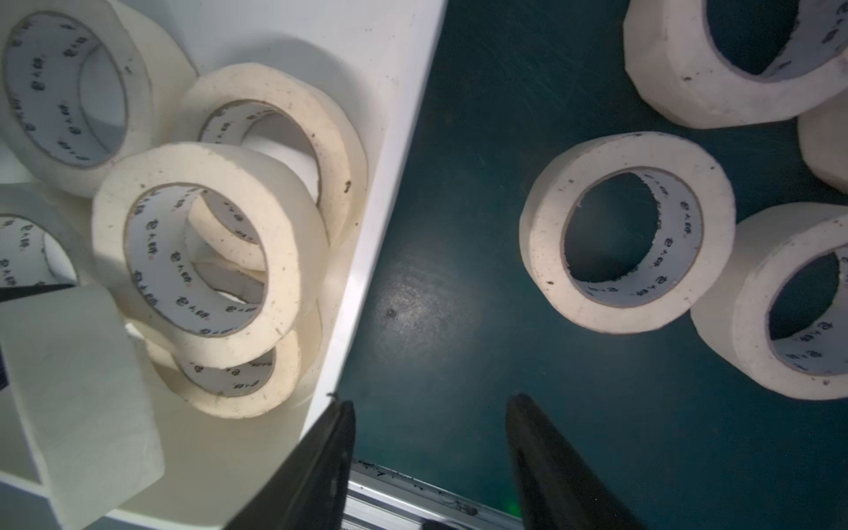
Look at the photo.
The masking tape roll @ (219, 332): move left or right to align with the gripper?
right

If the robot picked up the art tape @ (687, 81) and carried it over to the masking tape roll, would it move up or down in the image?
down

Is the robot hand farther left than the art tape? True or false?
true

